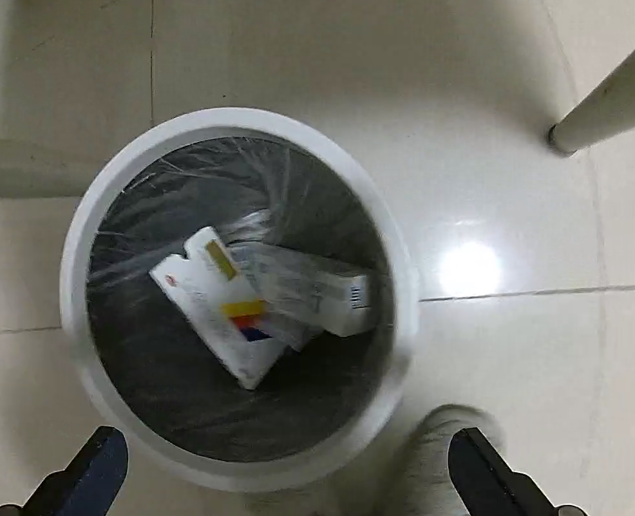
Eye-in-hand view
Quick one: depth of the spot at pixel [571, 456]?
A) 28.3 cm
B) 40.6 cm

B

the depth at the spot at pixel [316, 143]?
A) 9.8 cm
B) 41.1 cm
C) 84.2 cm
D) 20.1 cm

D

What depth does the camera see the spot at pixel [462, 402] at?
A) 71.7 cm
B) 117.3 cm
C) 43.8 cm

C

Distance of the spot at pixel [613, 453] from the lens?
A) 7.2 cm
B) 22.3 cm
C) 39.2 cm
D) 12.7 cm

C

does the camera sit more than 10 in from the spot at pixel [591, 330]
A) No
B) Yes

B

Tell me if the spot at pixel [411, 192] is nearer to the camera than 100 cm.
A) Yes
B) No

A

